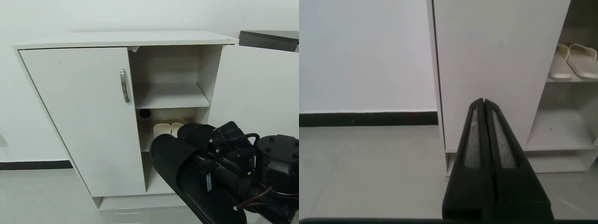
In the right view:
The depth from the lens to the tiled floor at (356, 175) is 79.0 cm.
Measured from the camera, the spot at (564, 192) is 69.8 cm away.
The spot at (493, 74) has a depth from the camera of 46.6 cm.
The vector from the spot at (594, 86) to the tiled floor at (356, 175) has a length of 90.2 cm.
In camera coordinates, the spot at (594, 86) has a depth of 65.2 cm.
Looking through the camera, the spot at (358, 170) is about 80.2 cm away.
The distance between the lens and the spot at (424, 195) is 71.8 cm.
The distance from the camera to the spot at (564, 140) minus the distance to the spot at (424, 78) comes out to -13.1 cm.
